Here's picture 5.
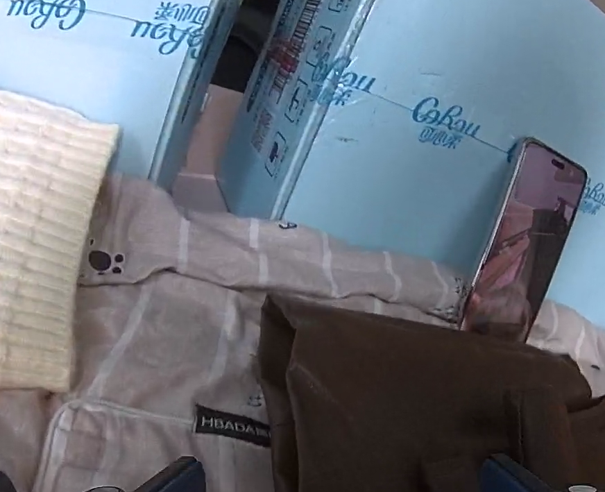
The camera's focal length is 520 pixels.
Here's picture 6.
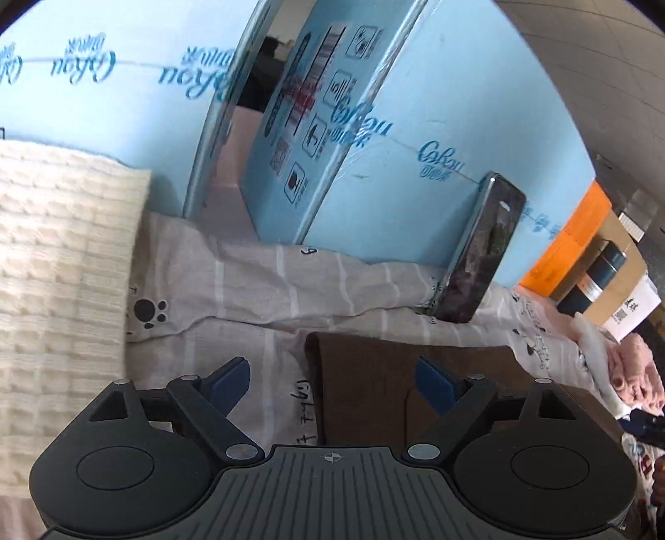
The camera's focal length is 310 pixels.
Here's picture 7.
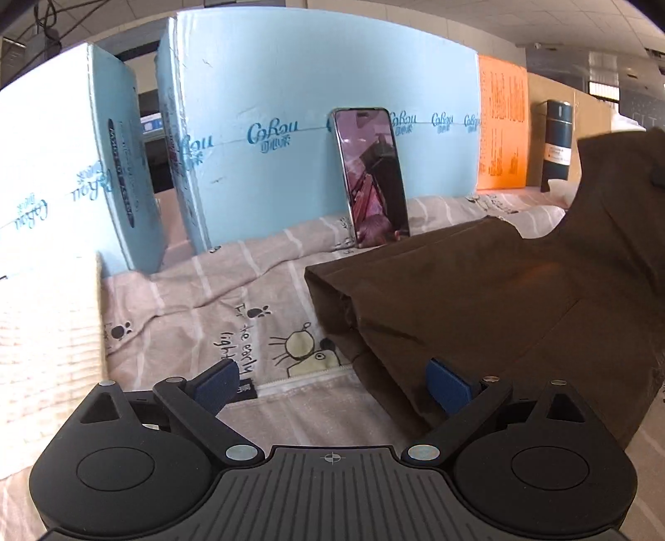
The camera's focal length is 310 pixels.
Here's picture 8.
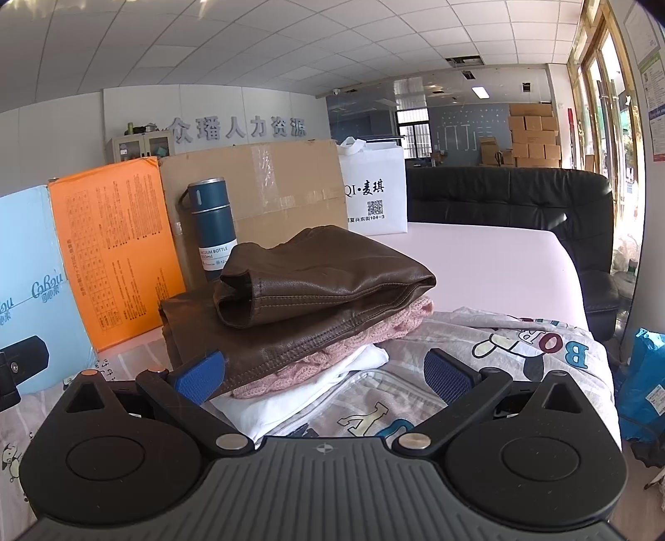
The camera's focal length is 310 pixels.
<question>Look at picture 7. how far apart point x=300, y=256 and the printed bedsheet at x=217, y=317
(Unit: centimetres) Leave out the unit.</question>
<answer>9.9</answer>
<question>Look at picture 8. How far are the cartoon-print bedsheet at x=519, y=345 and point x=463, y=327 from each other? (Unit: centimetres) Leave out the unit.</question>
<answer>6.3</answer>
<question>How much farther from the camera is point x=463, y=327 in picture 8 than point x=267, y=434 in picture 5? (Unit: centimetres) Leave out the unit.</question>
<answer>8.2</answer>
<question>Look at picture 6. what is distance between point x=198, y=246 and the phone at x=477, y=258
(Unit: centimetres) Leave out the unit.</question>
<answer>24.7</answer>
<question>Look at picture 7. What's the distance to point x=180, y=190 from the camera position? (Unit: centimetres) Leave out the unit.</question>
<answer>31.9</answer>
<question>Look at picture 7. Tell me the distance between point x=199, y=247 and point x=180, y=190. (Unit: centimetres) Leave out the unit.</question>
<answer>8.6</answer>
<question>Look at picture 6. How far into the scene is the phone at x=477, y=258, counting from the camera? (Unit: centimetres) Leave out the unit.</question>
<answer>28.1</answer>
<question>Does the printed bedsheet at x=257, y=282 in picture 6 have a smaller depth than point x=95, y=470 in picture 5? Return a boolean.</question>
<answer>false</answer>
